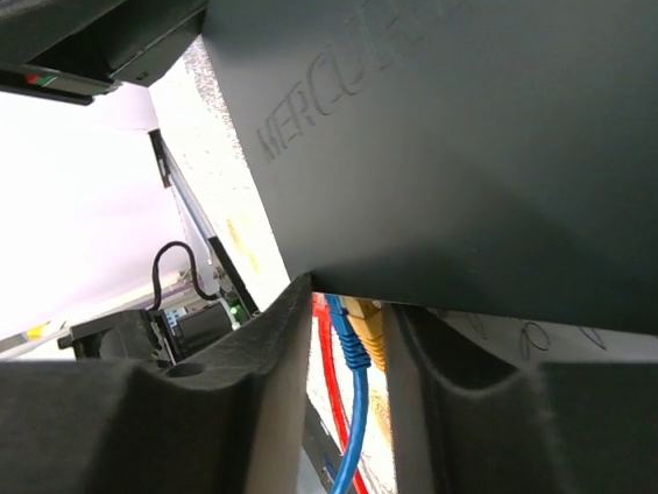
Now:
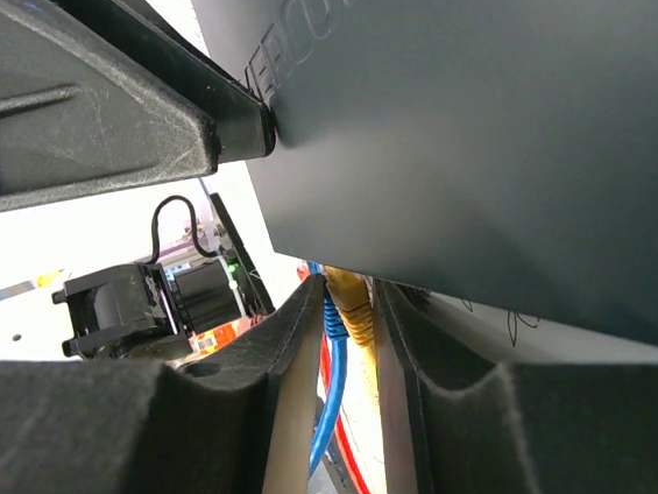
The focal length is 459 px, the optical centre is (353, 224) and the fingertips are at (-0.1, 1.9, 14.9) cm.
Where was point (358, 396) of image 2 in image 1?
[375, 440]
